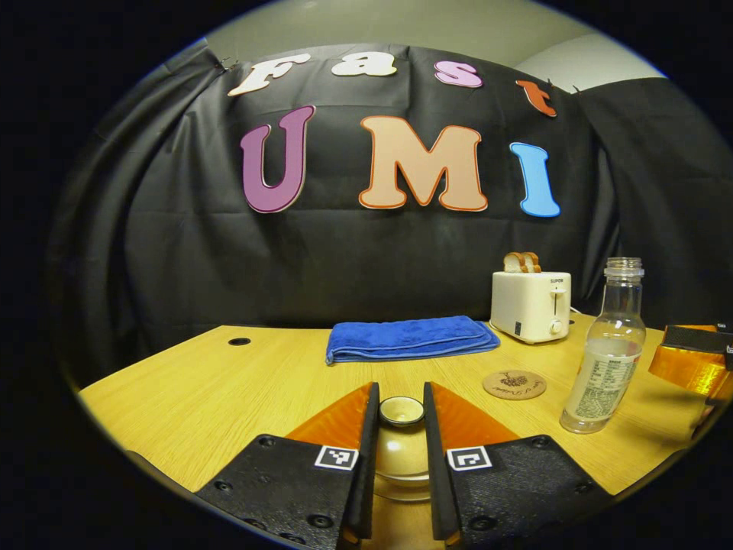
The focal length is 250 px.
Operator: Which is farther from the spot the photo was taken from, the spot at pixel <207, 328> or the spot at pixel <253, 372>?
Robot: the spot at pixel <207, 328>
Operator: Report the depth value at the spot at pixel <262, 288>. Roughly is fine.
Robot: 632mm
Operator: Let me know the depth of the spot at pixel <270, 261>. Roughly is fine.
Robot: 623mm
Operator: Can you tell how far the spot at pixel <322, 126> is from the camera? Roughly is fine.
Robot: 570mm
Operator: How far into the scene is the spot at pixel <384, 92>, counting from the camera? Roughly is fine.
Robot: 554mm
Operator: What's the range from the camera to the spot at pixel <341, 223>? Roughly is fine.
Robot: 597mm
